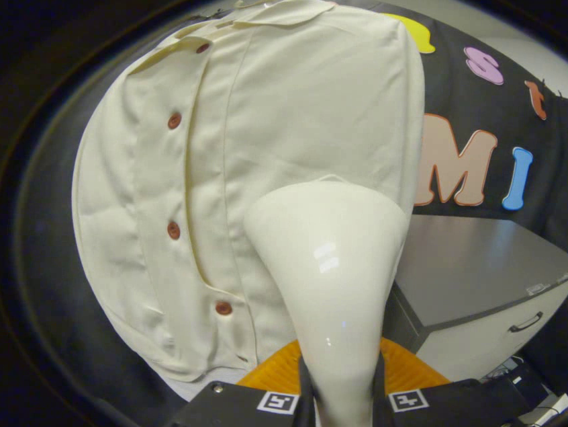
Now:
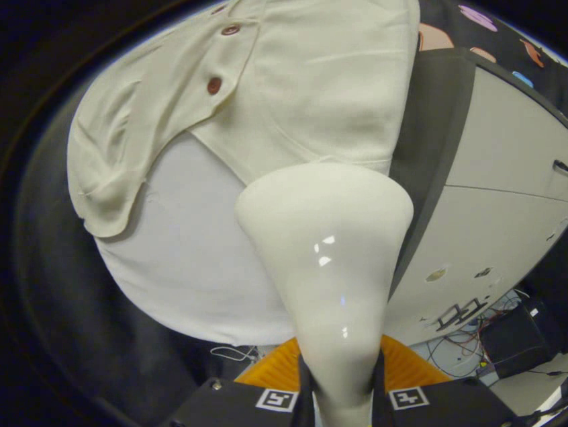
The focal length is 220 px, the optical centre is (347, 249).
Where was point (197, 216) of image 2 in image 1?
hidden
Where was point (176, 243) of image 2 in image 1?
hidden
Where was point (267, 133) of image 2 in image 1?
hidden
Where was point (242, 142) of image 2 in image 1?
hidden
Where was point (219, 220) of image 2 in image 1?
hidden
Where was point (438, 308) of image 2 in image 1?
hidden
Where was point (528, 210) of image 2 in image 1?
[486, 355]
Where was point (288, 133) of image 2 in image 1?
hidden
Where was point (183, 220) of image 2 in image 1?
hidden
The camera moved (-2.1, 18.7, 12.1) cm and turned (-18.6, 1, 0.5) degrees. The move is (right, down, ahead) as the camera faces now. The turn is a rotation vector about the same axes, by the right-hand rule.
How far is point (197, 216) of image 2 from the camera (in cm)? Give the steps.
In image 1: hidden, so can't triangulate
Estimated depth ≈ 15.8 cm
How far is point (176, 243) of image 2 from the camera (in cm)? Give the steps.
In image 1: hidden, so can't triangulate
Estimated depth ≈ 17.0 cm
